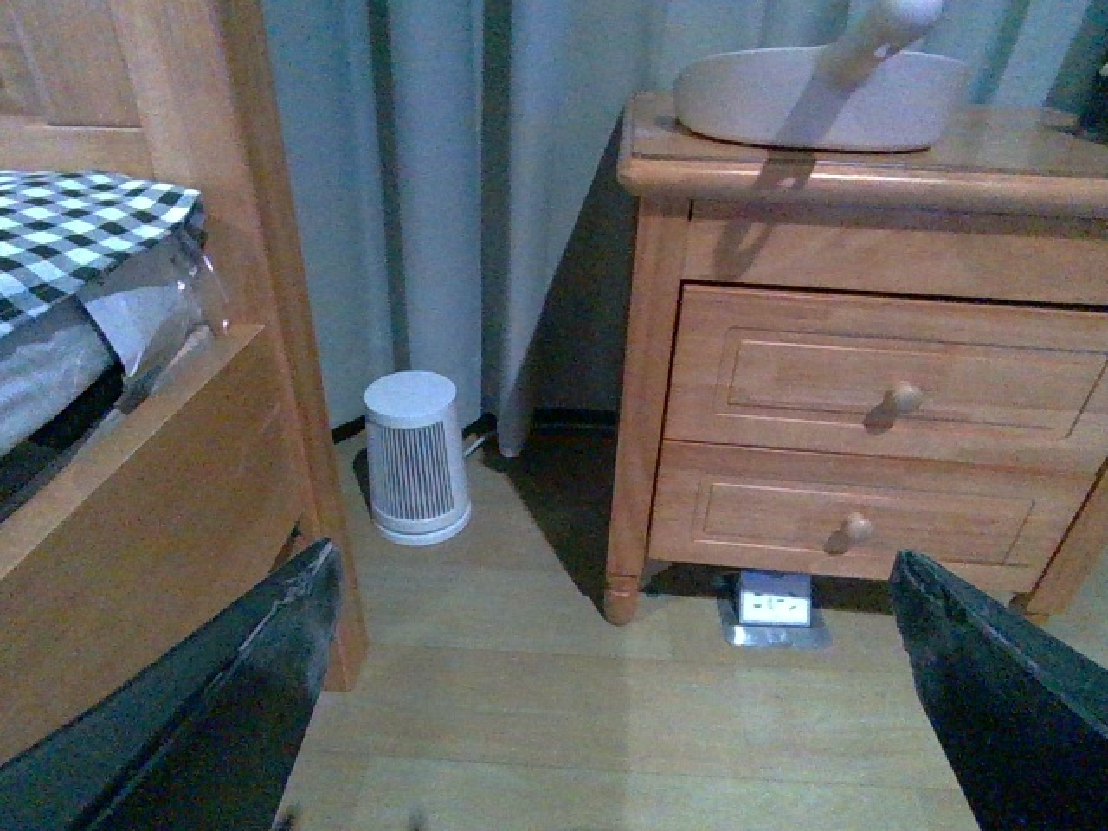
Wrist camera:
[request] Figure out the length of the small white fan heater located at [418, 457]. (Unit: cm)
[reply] Best guess, 22.1 centimeters.
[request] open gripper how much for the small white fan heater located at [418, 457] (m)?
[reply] 0.117 meters or so.
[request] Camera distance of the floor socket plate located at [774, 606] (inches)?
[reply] The floor socket plate located at [774, 606] sits about 29.0 inches away.
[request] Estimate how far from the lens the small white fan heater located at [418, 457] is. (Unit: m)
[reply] About 0.830 meters.
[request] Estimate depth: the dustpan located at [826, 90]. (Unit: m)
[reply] Roughly 0.482 meters.
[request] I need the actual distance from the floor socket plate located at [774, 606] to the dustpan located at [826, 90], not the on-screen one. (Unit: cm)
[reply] Around 50.0 centimeters.
